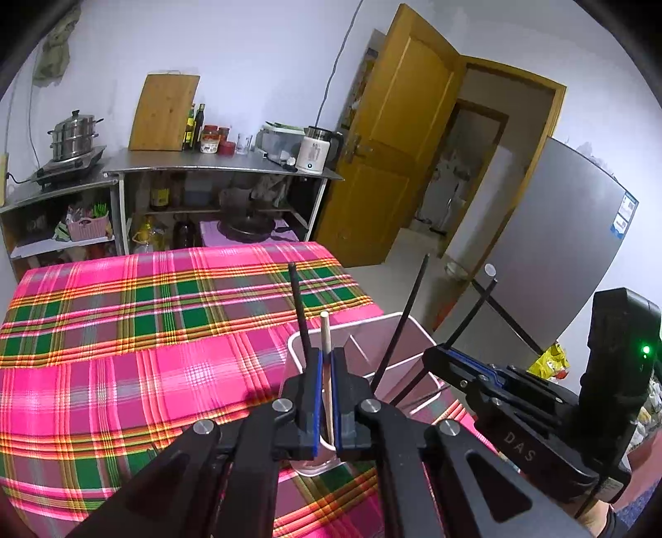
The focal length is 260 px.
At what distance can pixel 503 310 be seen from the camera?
91.2 centimetres

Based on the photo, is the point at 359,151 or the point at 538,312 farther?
the point at 359,151

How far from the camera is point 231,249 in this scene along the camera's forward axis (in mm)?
524

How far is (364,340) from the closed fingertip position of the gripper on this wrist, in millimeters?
142

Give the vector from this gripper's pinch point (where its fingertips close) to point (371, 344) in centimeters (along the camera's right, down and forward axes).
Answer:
(4.9, 2.7, 14.8)

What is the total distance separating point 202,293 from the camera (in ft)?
1.283

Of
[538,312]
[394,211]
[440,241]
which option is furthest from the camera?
[440,241]

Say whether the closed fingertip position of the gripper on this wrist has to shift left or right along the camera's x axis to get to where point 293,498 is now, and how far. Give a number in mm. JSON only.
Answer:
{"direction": "left", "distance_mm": 36}

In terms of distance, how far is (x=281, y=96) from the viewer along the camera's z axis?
118.8cm

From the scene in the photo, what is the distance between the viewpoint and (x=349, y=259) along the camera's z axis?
1963mm

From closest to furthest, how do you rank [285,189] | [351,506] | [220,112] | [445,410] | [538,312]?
[351,506] → [445,410] → [538,312] → [220,112] → [285,189]

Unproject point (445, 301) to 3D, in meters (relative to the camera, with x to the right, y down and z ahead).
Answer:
(1.066, 0.112, 2.128)

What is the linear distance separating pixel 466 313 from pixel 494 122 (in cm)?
277.0

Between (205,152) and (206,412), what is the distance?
4.293 ft

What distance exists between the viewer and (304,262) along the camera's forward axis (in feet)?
1.856

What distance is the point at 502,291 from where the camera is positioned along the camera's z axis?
0.915 meters

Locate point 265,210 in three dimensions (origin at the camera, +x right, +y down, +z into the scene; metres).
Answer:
(-0.372, -0.469, 1.421)

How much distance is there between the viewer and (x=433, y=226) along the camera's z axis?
358.7cm

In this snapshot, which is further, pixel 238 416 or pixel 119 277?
pixel 119 277

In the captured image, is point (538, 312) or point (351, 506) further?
point (538, 312)

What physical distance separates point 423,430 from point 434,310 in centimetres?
207.8

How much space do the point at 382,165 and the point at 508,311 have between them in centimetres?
116.7

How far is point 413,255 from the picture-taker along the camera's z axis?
2704mm

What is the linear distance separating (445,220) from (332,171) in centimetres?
297.7

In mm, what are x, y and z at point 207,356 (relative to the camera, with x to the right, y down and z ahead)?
(-161, 89, 304)

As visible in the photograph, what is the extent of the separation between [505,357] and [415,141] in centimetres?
146.5

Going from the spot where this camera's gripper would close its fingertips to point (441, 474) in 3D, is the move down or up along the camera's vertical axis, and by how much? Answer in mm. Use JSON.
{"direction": "down", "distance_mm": 17}
